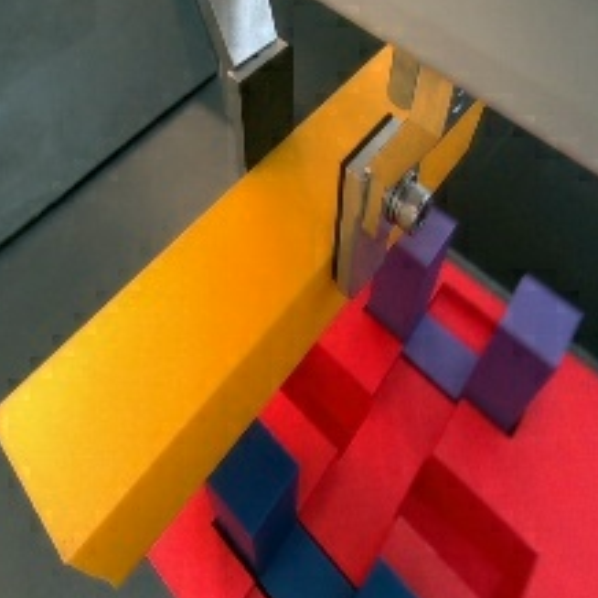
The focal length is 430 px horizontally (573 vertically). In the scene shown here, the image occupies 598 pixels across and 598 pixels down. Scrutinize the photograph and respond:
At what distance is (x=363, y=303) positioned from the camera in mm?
285

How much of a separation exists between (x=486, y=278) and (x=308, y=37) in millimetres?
296

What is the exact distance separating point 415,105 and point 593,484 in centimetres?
21.4

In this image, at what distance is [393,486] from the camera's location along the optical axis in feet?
0.792

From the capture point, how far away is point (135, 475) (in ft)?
0.323

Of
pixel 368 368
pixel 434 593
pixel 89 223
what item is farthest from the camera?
pixel 89 223

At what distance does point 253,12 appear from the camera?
12.7cm

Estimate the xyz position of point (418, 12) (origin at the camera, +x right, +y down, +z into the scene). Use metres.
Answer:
(0.018, -0.033, 0.066)

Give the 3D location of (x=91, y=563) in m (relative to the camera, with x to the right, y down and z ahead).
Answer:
(-0.049, 0.047, 0.098)

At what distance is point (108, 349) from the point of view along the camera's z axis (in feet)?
0.370

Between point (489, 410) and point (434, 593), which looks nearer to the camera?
point (434, 593)

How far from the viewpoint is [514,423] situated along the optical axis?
25.2 centimetres

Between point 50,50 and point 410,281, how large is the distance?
363 millimetres

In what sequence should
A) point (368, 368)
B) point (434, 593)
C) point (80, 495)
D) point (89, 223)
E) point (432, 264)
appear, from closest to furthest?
point (80, 495) → point (434, 593) → point (432, 264) → point (368, 368) → point (89, 223)

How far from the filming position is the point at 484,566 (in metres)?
0.253

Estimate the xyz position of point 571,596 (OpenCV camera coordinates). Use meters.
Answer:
(0.133, 0.109, 0.208)

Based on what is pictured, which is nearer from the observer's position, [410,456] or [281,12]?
[410,456]

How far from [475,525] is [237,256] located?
0.649 feet

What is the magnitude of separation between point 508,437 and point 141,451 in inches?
8.67

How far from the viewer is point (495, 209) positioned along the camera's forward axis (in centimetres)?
33.5

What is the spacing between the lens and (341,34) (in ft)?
1.654

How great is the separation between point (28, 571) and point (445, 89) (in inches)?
11.85
